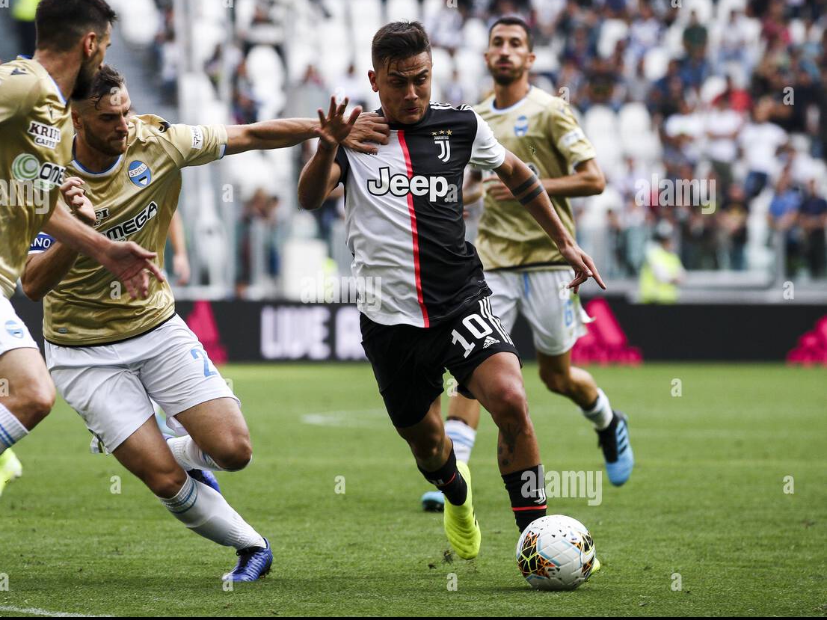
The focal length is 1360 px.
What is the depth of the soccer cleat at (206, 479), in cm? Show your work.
Edges: (188, 471), (220, 488)
Real size ~ 17.3 cm
Size in pixels = sqrt((220 - 188)**2 + (488 - 471)**2) = 36 px
Distance = focal length * real size / size in pixels = 1360 * 17.3 / 36 = 653.6 cm
